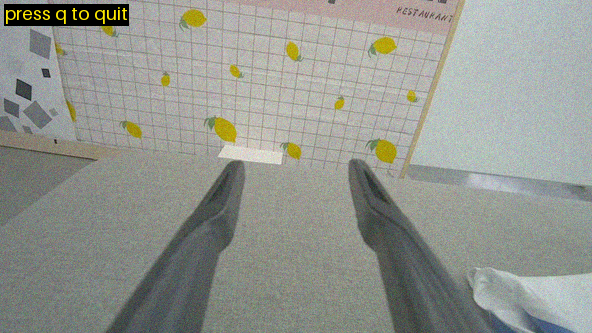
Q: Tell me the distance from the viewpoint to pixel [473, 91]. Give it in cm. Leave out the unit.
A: 106.0
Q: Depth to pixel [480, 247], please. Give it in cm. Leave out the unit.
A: 33.2
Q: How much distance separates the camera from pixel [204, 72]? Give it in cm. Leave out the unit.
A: 85.3
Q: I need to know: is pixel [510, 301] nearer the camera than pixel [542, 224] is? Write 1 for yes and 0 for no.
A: 1
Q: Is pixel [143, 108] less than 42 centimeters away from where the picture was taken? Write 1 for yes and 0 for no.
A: 0
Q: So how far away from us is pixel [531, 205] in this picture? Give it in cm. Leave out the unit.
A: 46.1
